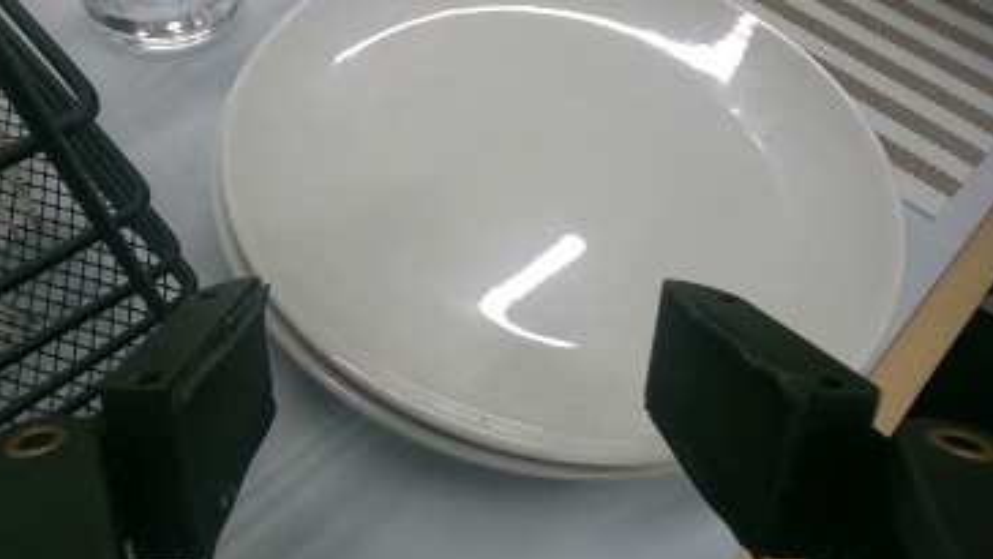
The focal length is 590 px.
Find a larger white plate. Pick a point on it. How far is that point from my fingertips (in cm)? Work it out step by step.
Where the fingertips would meet: at (475, 337), depth ≈ 11.2 cm
Larger white plate: at (555, 178), depth ≈ 19.7 cm
Forward = object depth − fingertip depth = 19.7 − 11.2 = 8.5 cm
Right of the fingertips ≈ 3.4 cm
Down from the fingertips ≈ -5.1 cm
Total distance = √(forward² + right² + down²) = √(8.5² + 3.4² + (-5.1)²) = 10.5 cm
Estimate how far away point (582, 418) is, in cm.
15.3
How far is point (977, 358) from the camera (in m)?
0.198
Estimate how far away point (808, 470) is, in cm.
7.1
